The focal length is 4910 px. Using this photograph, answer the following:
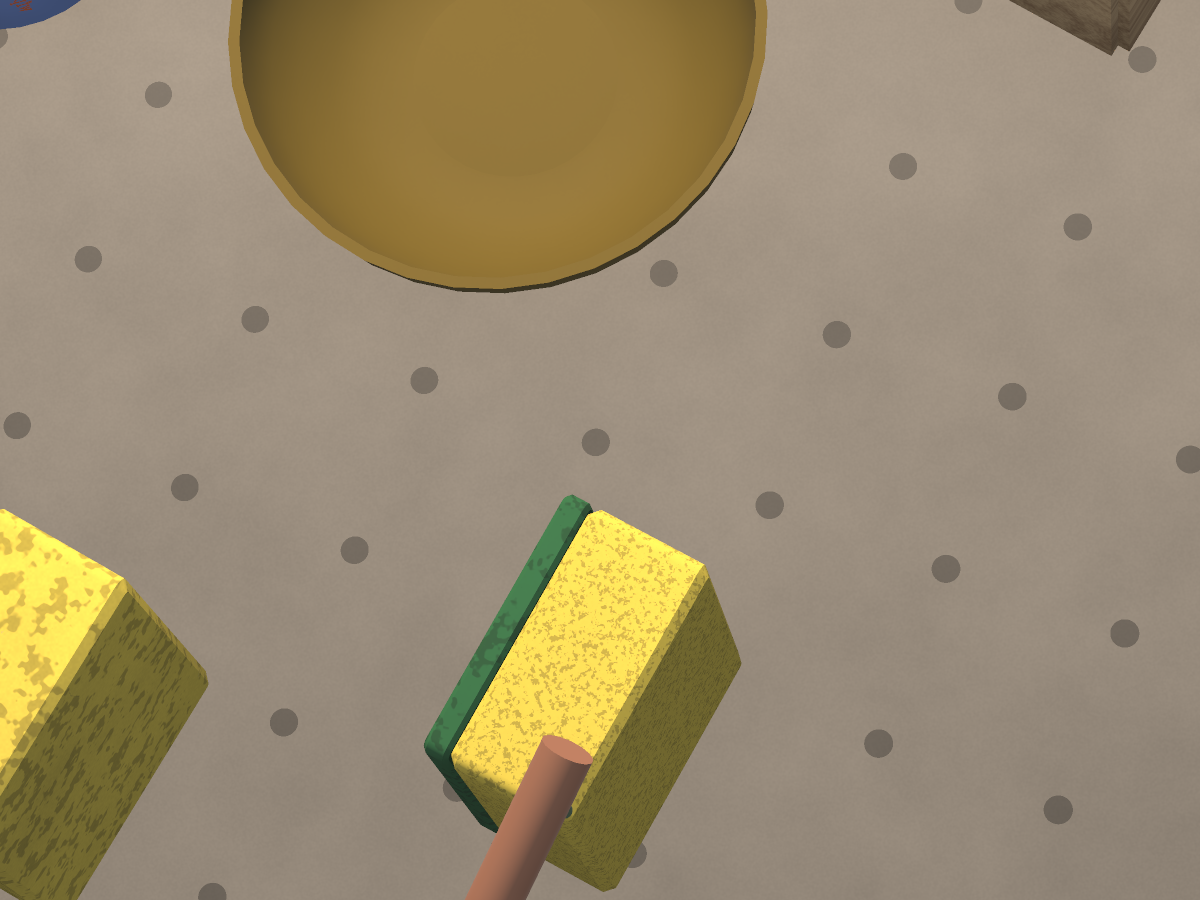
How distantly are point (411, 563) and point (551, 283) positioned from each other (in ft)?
0.285

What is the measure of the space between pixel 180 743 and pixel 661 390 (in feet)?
0.514

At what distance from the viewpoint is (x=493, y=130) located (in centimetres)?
131.4

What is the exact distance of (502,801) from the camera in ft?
3.361

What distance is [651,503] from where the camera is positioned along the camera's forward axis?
1.289 metres

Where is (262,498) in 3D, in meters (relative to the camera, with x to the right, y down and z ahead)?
(-0.089, 0.013, 1.300)

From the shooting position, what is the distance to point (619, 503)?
1.290 meters

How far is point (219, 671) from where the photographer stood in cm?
129.0

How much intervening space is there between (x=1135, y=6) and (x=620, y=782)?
33.1cm

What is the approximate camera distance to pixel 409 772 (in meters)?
1.279

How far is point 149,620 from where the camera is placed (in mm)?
1034

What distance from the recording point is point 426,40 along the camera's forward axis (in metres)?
1.322

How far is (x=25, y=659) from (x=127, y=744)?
0.066m

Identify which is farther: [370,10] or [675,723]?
[370,10]

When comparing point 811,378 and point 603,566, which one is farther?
point 811,378

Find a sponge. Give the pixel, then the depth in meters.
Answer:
(593,680), 1.012 meters

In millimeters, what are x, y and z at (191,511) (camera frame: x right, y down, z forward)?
(-108, 16, 1302)
